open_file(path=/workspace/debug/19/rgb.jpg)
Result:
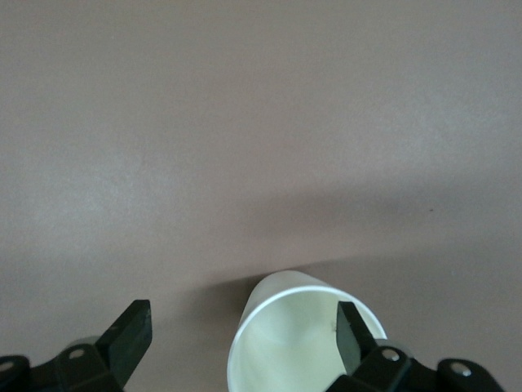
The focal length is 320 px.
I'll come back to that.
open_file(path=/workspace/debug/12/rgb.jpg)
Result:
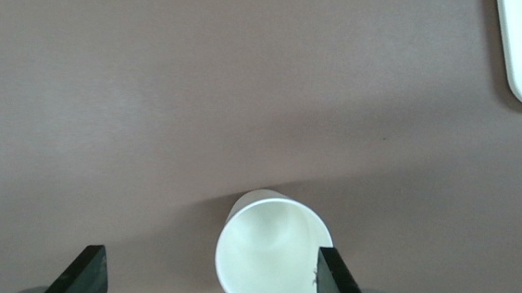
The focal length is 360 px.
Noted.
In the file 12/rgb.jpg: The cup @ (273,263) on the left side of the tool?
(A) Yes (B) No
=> (B)
